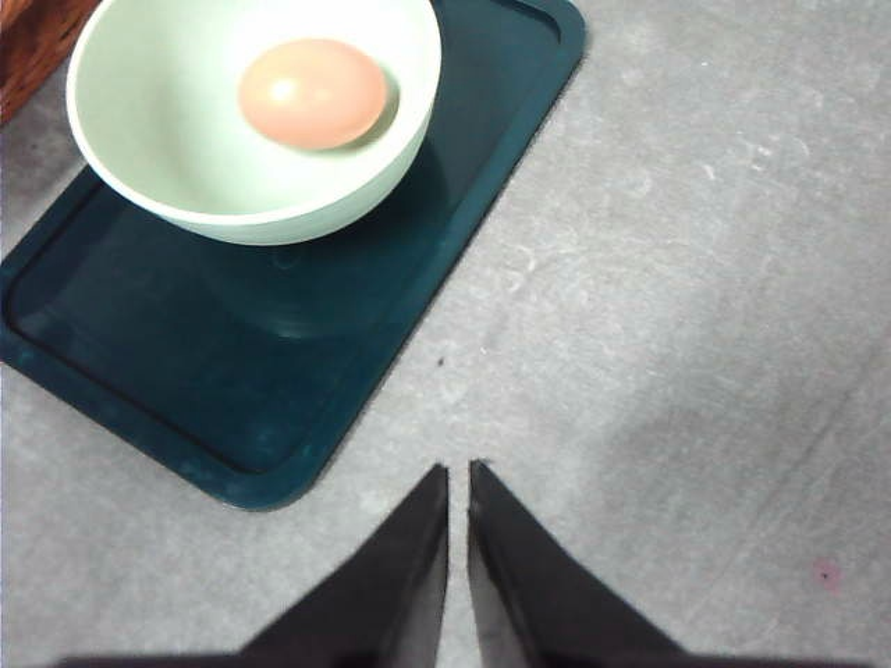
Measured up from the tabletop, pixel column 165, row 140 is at 2.3 cm.
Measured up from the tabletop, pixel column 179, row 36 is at 3.6 cm.
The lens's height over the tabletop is 24.3 cm.
